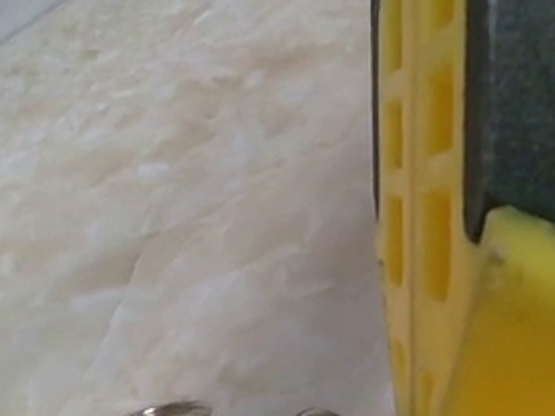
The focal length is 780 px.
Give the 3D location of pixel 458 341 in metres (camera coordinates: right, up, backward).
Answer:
(0.015, -0.011, -0.061)

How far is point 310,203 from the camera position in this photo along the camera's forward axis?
345 millimetres

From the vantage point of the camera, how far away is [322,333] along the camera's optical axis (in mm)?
286

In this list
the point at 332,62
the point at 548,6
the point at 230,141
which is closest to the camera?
the point at 548,6

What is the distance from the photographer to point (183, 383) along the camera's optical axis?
11.34 inches

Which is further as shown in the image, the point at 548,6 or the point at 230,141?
the point at 230,141

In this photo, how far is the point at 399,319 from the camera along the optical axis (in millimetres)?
85

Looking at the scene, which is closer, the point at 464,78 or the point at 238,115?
the point at 464,78

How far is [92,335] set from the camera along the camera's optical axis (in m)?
0.32

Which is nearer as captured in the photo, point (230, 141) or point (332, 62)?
point (230, 141)

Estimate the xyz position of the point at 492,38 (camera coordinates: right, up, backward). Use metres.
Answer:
(0.015, 0.011, -0.053)

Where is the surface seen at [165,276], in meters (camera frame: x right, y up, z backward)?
(-0.046, -0.029, -0.336)

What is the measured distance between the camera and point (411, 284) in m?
0.08

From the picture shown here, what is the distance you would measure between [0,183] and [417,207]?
0.39 m

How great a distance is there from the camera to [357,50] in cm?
43.0

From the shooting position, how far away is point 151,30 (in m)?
0.52

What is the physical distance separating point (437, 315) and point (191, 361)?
0.24 m

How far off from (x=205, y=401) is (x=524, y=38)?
0.24m

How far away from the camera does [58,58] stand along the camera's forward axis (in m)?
0.52

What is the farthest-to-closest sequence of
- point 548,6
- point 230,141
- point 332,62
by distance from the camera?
point 332,62 > point 230,141 > point 548,6

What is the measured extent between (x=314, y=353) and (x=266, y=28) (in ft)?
0.83

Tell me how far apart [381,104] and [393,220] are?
0.048 feet
